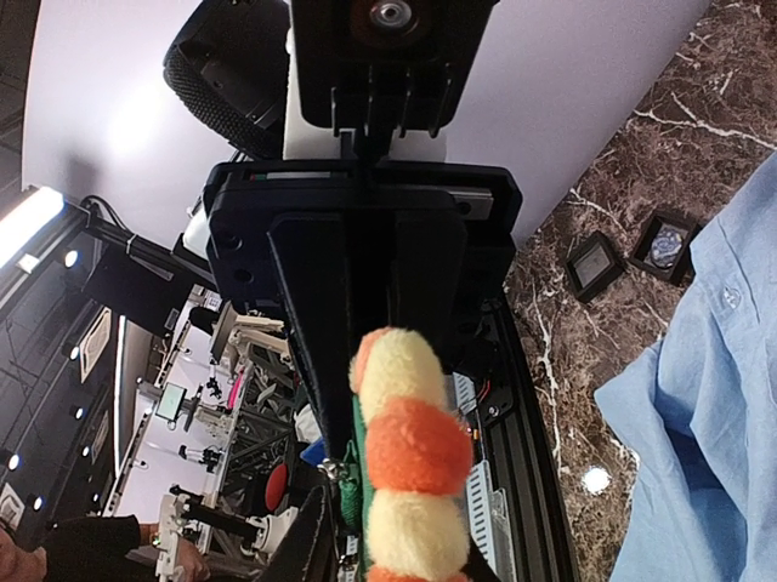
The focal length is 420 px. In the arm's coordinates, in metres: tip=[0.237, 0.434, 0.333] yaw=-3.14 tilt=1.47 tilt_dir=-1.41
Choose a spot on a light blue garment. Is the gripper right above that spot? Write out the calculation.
Light blue garment: pixel (670, 388)
Going straight down, the gripper lands at: (732, 543)
Gap right in the picture: about 0.027 m (measured in the arm's xy plane; from this camera angle, the point appears left of the landing spot)
Gap up in the picture: about 0.110 m
Picture right, in the arm's axes = (cos(yaw), sin(yaw)) = (cos(-3.14), sin(-3.14)) = (-1.000, -0.002)
Picture up, in the arm's axes = (-sin(yaw), cos(yaw)) = (0.002, -1.000)
Move = gap right * picture right + gap up * picture up = 0.027 * (-1.000, -0.002) + 0.110 * (0.002, -1.000) = (-0.027, -0.110) m
Target = tip + move = (0.237, 0.434) + (-0.027, -0.110) = (0.210, 0.324) m
Distance to move = sqrt((-0.027)^2 + (-0.110)^2) = 0.113 m
Lined up (within 0.02 m)? 0.113 >= 0.02, so no
